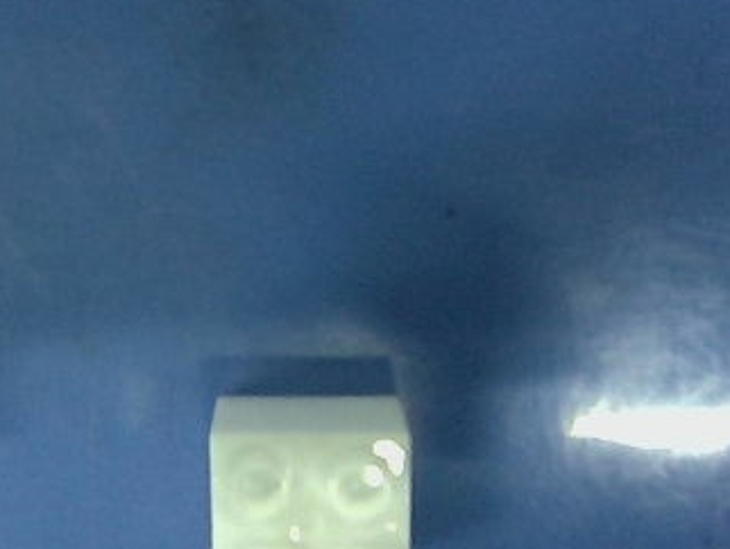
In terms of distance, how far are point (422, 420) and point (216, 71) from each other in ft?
0.237

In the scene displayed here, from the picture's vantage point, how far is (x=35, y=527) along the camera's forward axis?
0.652 ft

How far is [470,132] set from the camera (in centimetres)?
18.5

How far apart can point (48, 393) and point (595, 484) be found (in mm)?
101

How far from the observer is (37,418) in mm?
194

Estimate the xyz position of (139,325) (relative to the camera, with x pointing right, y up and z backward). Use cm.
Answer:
(-4.1, -0.9, -19.1)

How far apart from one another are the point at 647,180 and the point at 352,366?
0.060 metres

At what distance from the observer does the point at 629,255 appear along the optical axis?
188mm

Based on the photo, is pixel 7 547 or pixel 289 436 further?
pixel 7 547

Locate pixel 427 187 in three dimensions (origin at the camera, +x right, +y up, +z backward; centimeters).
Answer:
(1.1, 1.5, -18.6)

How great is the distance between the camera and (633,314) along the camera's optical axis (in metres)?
0.191

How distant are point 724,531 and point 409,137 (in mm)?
92

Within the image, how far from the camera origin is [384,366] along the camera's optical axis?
192 millimetres

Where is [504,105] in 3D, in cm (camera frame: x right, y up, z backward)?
(2.4, 2.9, -18.4)

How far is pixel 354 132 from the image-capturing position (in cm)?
18.3

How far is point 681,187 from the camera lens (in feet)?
0.610

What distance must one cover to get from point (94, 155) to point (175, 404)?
0.048 metres

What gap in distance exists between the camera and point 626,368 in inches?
7.62

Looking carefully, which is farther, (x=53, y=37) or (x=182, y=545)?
(x=182, y=545)

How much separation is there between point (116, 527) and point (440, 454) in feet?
0.204
